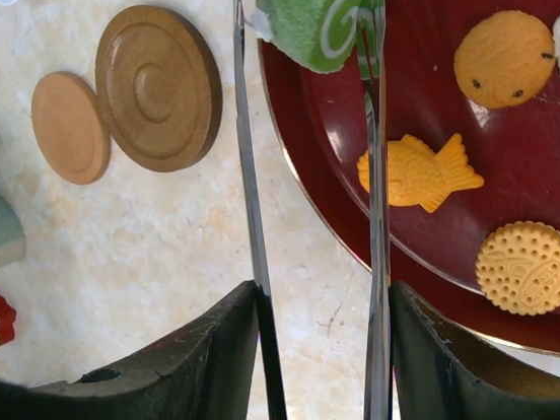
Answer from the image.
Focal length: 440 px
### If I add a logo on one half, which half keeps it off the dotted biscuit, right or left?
Left

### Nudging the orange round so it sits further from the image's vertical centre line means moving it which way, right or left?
Right

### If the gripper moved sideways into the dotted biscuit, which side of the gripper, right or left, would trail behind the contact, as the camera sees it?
Left

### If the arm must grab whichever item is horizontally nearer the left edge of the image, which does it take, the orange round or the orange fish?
The orange fish

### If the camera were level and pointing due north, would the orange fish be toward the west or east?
East

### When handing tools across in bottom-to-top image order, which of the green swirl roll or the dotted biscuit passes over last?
The green swirl roll

